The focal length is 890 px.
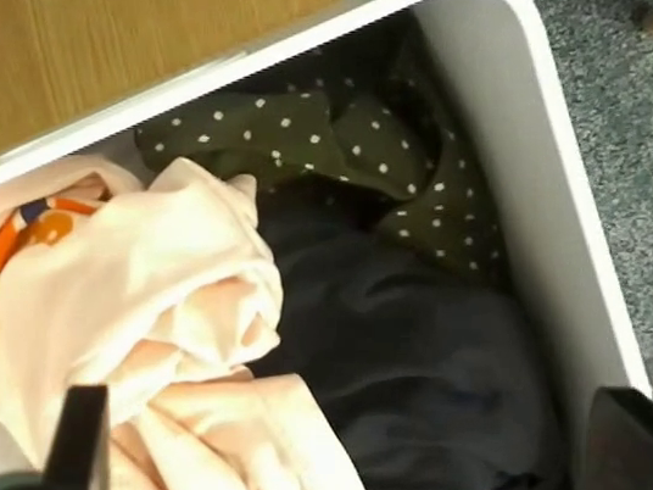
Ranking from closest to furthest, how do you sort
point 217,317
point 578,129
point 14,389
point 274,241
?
point 217,317 → point 14,389 → point 274,241 → point 578,129

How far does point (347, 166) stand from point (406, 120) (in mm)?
48

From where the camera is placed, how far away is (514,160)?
1.214ft

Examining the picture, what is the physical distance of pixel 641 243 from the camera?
1.25 metres

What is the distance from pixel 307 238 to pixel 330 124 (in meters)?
0.06

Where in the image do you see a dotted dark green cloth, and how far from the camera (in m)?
(338, 142), 0.389 m

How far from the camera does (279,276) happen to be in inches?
16.39

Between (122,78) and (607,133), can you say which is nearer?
(122,78)

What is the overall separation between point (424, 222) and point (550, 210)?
0.230 feet

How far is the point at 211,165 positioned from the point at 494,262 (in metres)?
0.14

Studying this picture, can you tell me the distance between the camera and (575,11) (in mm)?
1160

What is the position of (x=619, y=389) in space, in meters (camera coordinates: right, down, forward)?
(0.049, 0.025, 0.161)

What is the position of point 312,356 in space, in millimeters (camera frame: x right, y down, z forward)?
(-7, 52, 414)

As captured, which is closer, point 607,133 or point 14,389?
point 14,389

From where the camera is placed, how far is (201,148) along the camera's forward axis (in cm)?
39.5

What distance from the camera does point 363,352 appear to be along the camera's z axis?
0.40 meters

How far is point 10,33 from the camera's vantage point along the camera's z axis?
0.43 m

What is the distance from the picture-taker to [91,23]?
1.418 feet

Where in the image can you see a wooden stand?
[32, 34]
